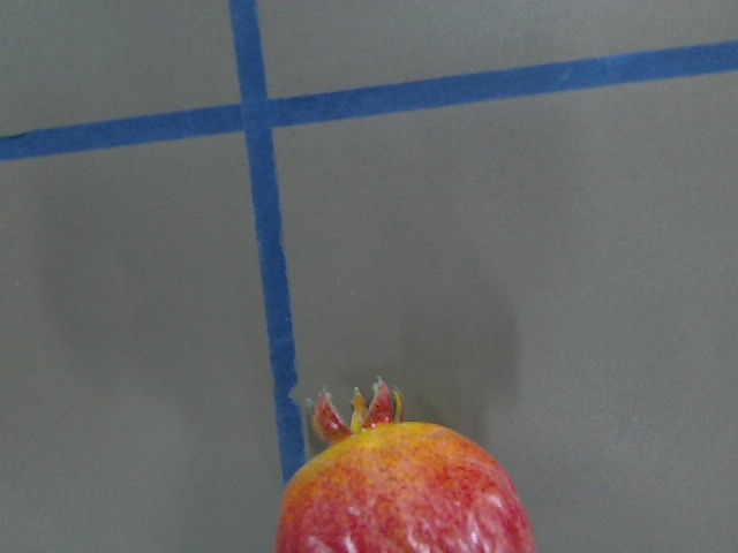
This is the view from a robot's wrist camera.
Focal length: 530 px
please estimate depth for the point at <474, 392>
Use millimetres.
That's 196 millimetres.
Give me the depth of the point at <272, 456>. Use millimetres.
Roughly 203 millimetres.
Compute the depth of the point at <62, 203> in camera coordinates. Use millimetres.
201 millimetres from the camera.
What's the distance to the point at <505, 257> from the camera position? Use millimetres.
191 millimetres or so.
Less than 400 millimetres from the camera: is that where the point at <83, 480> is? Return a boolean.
true
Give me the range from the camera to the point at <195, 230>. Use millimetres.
198 millimetres or so.
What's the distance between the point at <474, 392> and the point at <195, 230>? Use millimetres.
Somewhere around 119 millimetres.
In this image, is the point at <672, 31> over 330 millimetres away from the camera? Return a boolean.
false
